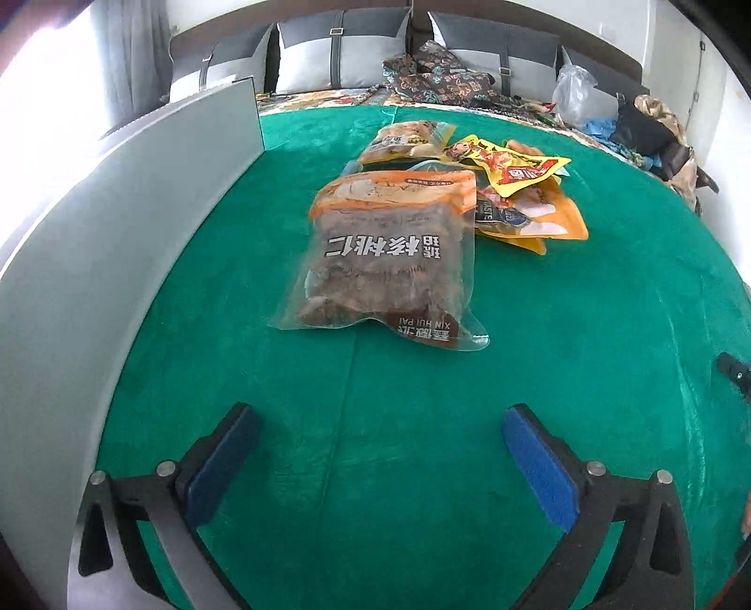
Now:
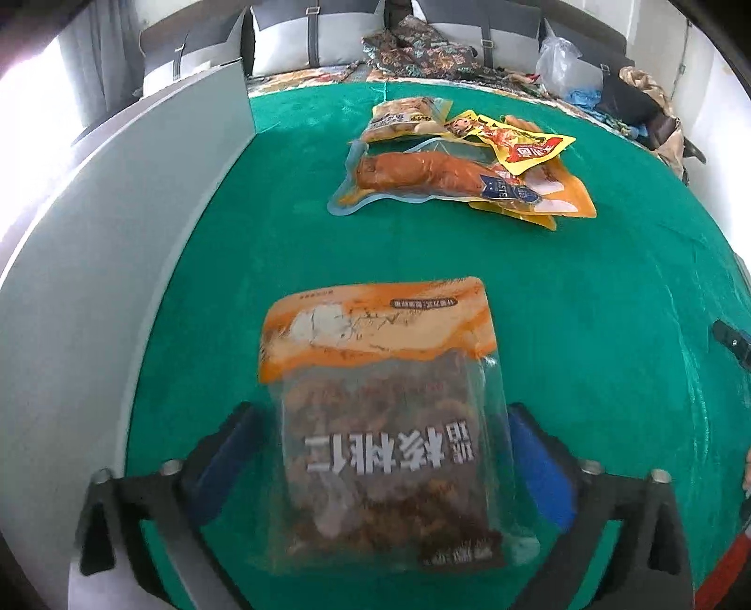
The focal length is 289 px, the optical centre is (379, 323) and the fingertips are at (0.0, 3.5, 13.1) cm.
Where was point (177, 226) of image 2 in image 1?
[176, 232]
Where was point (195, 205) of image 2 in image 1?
[197, 213]
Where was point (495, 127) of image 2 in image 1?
[494, 151]
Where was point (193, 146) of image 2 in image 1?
[196, 158]
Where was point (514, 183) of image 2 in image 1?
[502, 206]
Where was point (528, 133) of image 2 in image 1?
[526, 157]
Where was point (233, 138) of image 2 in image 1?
[239, 154]
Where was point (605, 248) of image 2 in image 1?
[601, 275]
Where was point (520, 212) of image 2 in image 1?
[505, 236]
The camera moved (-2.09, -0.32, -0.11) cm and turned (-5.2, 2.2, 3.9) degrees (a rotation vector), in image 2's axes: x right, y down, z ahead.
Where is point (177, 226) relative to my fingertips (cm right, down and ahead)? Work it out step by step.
Same point in image 1: (176, 232)
Lens distortion: too large to triangulate
Depth by eye ≈ 15.1 cm
Right of the camera ≈ -13.5 cm
Down from the camera ≈ -6.5 cm
Offset = (right, down, depth) - fingertips = (-13.5, -6.5, 15.1) - (0.0, 3.5, 13.1) = (-13.5, -10.0, 2.0) cm
Is that point where the fingertips would close? no
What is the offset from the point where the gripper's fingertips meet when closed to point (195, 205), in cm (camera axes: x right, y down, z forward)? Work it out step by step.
Same point in image 1: (197, 213)
Lens distortion: too large to triangulate
Depth by eye ≈ 16.9 cm
Right of the camera ≈ -13.6 cm
Down from the camera ≈ -8.7 cm
Offset = (right, down, depth) - fingertips = (-13.6, -8.7, 16.9) - (0.0, 3.5, 13.1) = (-13.6, -12.2, 3.8) cm
Is that point where the fingertips would close? no
